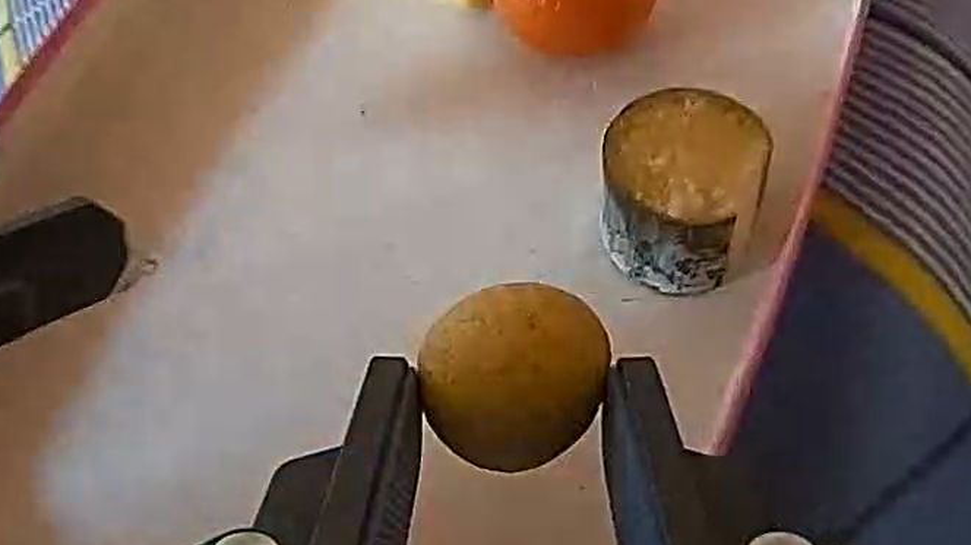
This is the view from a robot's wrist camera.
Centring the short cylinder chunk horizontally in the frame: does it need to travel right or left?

left

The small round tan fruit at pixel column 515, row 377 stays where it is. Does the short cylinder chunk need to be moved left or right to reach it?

left

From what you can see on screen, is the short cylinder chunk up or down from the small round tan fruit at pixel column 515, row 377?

up

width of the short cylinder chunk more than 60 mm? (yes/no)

no

